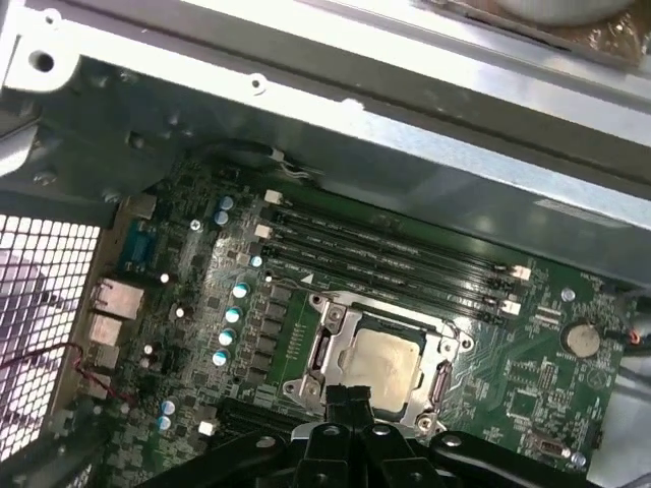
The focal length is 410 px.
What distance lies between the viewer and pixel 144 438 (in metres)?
0.239

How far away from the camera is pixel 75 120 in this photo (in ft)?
0.396

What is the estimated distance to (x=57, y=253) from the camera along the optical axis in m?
0.175

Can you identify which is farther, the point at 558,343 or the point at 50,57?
the point at 558,343

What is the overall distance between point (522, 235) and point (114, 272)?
0.218 meters

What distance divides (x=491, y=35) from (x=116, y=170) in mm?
250

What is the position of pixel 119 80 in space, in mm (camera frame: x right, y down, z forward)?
(-65, -53, 127)

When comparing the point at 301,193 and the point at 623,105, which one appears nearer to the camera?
the point at 301,193

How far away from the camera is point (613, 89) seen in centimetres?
27.0

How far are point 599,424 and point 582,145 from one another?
0.229 metres

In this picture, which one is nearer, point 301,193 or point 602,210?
point 602,210

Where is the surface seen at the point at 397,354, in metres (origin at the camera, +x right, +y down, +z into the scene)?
(0.043, 0.061, 0.234)

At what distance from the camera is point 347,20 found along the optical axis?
267 mm

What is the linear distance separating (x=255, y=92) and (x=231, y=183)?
153mm

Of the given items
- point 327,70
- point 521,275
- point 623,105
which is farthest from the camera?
point 623,105

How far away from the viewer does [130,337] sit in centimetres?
23.0

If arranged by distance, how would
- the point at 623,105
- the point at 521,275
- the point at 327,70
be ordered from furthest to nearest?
the point at 623,105
the point at 521,275
the point at 327,70

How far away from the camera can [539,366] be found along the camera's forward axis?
0.800ft

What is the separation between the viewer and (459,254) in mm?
241

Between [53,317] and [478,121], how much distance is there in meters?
0.195

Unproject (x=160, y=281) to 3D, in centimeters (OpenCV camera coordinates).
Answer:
(-9.6, 1.9, 23.7)

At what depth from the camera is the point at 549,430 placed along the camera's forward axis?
0.244 m

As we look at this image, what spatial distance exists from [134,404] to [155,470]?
42 millimetres
